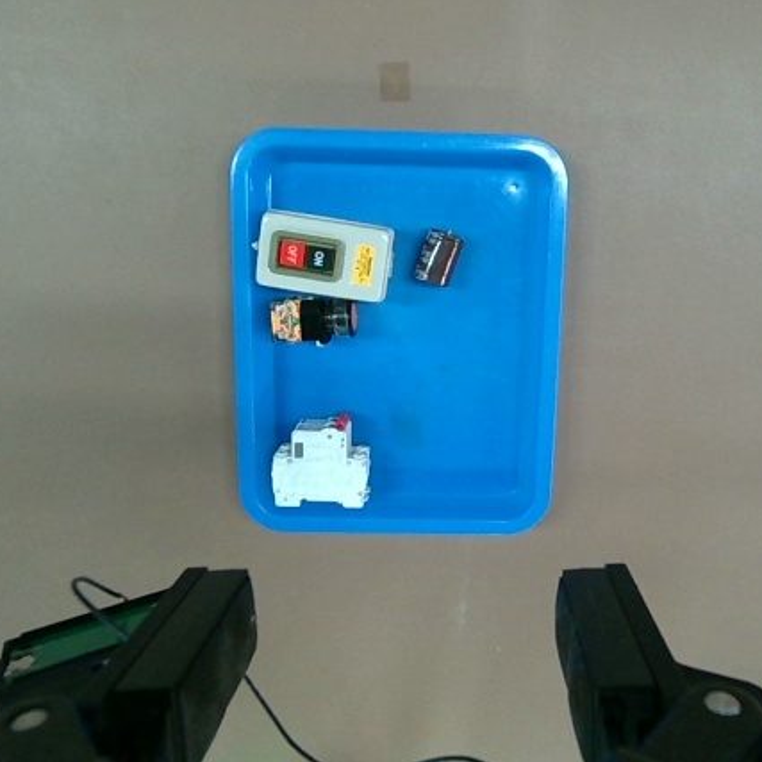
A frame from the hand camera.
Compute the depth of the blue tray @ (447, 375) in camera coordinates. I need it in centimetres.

59.8 centimetres.

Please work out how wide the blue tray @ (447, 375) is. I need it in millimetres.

262 millimetres.

